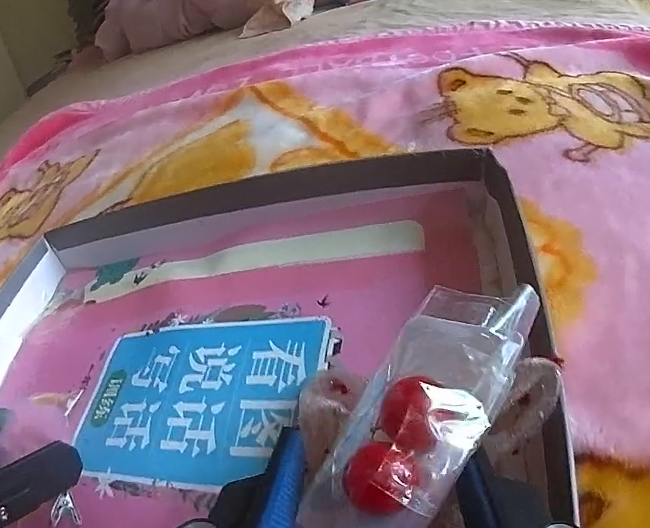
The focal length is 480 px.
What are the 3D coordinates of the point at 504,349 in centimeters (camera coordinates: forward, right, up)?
(12.1, 4.8, -2.2)

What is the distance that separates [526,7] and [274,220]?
0.695 metres

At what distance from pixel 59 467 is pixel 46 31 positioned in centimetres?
288.5

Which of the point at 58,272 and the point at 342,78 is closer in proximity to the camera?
the point at 58,272

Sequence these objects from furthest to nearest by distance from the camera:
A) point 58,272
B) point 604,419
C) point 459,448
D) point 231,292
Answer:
point 58,272 → point 231,292 → point 604,419 → point 459,448

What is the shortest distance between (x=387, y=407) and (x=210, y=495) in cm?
9.2

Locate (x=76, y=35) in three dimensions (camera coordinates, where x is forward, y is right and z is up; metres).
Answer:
(2.150, -1.368, 1.268)

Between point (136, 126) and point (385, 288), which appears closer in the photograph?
point (385, 288)

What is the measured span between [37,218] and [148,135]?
0.150 meters

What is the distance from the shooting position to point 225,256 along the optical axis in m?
0.275

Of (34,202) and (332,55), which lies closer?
(34,202)

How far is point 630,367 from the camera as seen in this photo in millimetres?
154

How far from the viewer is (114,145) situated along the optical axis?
0.519m

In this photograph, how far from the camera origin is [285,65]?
564 mm

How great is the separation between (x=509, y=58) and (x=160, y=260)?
37.1 centimetres

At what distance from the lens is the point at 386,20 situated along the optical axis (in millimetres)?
737

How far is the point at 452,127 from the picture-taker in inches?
13.40

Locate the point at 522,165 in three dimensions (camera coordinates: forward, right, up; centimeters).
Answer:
(27.7, 12.0, 6.4)

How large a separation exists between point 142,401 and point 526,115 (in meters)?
0.321

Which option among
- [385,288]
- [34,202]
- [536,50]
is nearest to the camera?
[385,288]

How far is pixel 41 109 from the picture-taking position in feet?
4.004

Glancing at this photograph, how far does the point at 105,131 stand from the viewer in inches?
22.32

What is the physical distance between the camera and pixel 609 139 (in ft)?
0.935
